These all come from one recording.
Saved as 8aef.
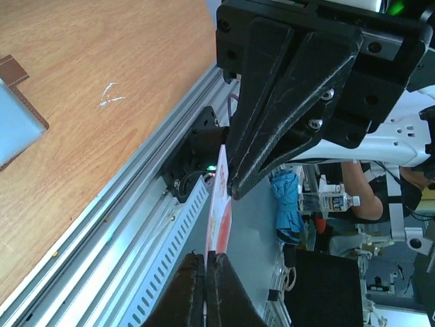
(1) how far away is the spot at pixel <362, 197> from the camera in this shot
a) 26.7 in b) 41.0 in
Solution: b) 41.0 in
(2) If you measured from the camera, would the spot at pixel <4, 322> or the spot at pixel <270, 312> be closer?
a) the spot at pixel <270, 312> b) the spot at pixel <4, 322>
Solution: b) the spot at pixel <4, 322>
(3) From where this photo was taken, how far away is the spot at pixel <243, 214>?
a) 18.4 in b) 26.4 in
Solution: b) 26.4 in
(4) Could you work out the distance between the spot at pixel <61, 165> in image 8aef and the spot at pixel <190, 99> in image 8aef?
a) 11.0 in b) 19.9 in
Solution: a) 11.0 in
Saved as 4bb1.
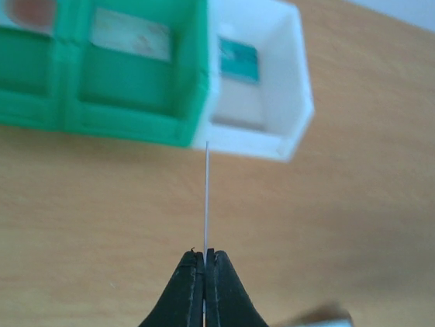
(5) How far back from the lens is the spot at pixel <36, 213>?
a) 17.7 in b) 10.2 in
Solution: b) 10.2 in
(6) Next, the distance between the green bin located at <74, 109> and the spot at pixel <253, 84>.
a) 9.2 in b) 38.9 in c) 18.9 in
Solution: a) 9.2 in
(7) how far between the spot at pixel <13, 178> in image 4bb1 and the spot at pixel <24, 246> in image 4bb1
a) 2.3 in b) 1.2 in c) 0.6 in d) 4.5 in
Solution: a) 2.3 in
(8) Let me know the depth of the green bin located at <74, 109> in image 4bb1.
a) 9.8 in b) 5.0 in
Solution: a) 9.8 in
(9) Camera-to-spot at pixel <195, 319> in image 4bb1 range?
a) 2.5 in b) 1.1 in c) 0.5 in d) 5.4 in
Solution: a) 2.5 in
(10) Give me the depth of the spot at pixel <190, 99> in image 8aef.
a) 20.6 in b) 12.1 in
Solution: a) 20.6 in
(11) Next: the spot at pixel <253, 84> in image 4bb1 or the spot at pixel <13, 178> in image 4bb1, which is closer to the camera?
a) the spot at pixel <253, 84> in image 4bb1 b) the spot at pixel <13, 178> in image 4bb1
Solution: b) the spot at pixel <13, 178> in image 4bb1
